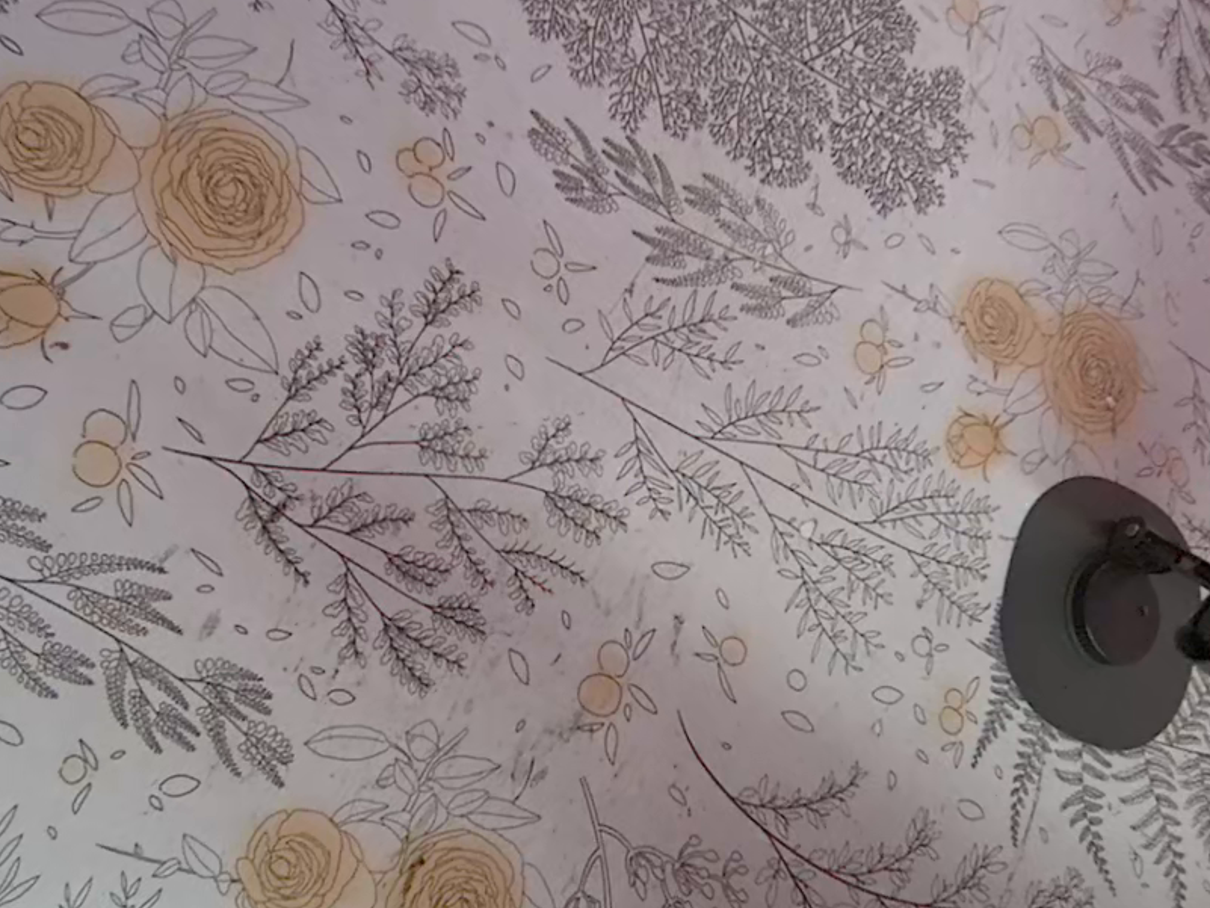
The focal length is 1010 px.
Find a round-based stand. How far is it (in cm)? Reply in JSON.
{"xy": [1091, 620], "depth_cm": 32.4}
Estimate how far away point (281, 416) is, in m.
0.253
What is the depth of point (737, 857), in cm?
28.4
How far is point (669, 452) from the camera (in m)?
0.286
